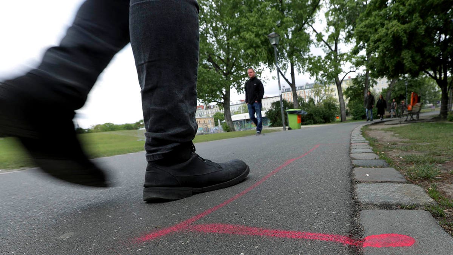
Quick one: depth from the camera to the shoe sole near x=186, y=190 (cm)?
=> 77.6 centimetres
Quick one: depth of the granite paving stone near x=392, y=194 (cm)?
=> 68.0 centimetres
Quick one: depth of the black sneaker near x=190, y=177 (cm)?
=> 78.3 centimetres
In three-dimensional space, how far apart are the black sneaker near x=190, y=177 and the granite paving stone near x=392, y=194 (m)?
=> 0.500 metres
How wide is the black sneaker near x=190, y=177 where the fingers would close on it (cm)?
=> 11.3 centimetres
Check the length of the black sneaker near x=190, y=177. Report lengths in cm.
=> 29.0 centimetres
